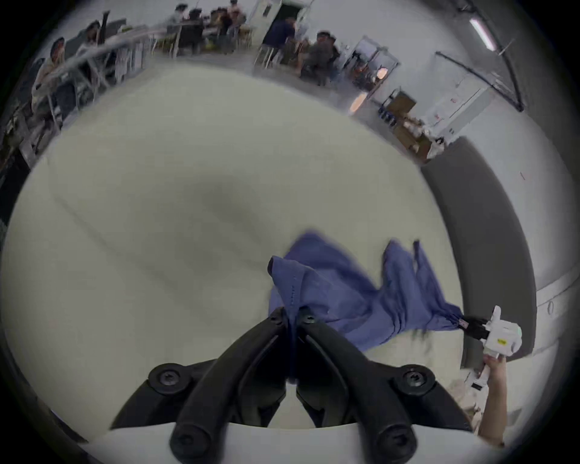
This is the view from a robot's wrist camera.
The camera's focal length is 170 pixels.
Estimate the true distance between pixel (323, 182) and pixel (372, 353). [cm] I get 38.7 cm.
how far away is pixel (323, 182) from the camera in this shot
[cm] The camera is 41.3 cm from pixel (323, 182).
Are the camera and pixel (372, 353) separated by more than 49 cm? no
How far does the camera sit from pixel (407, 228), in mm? Depth: 514 mm.
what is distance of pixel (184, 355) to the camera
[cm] I'd estimate 16.2 cm.
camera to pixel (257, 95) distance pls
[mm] That's 510 mm.
